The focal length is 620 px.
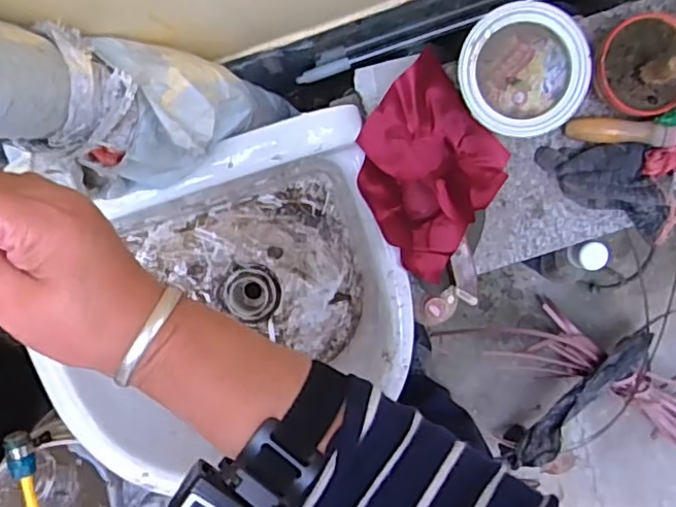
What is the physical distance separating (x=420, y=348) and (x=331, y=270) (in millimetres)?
285

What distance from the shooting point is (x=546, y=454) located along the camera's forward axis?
111.6cm

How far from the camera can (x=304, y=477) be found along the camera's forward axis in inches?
11.57

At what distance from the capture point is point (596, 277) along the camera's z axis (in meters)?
1.184

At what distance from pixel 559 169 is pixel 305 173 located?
1.184 feet

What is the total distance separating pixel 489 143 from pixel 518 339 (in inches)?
21.55

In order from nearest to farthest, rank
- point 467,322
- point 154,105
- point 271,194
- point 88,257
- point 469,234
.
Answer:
point 88,257, point 154,105, point 469,234, point 271,194, point 467,322

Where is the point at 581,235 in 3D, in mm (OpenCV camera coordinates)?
(314, -23, 799)

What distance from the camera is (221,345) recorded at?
0.302 m

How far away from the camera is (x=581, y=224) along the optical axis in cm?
79.8

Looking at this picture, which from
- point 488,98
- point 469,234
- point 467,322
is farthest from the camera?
point 467,322

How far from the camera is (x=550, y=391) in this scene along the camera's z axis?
1233mm

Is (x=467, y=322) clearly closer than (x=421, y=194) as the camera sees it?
No

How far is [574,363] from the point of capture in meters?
1.136

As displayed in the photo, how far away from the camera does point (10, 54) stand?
0.343m

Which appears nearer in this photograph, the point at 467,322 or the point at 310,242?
the point at 310,242

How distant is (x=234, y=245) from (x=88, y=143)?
1.746 ft

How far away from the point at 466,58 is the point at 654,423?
0.885m

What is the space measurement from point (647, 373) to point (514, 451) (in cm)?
30.6

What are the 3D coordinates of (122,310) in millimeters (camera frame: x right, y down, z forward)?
(-99, 26, 287)

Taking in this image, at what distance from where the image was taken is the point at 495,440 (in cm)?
120.1

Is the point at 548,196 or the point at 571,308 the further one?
the point at 571,308

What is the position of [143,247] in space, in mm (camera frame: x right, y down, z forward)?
(-298, -9, 958)
